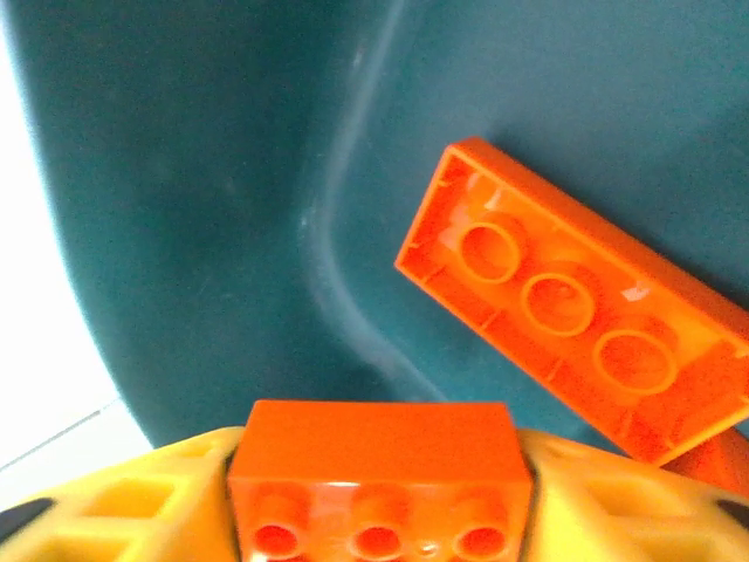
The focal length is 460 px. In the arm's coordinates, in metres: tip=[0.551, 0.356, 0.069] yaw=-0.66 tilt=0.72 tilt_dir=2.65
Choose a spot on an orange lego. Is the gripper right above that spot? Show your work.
Orange lego: at (375, 451)
Where the gripper would land: (381, 449)
Error right in the picture ~ 0.009 m
Error up in the picture ~ 0.017 m
Picture right, in the arm's axes = (cos(yaw), sin(yaw)) = (cos(-0.66), sin(-0.66)) = (0.790, -0.613)
Picture up, in the arm's axes = (-sin(yaw), cos(yaw)) = (0.613, 0.790)
Move = error right * picture right + error up * picture up = 0.009 * (0.790, -0.613) + 0.017 * (0.613, 0.790) = (0.018, 0.008) m
Target = tip + move = (0.551, 0.356) + (0.018, 0.008) = (0.569, 0.364) m
Distance to move = sqrt(0.018**2 + 0.008**2) = 0.01970 m
Lined up (within 0.02 m)? 0.01970 < 0.02, so yes
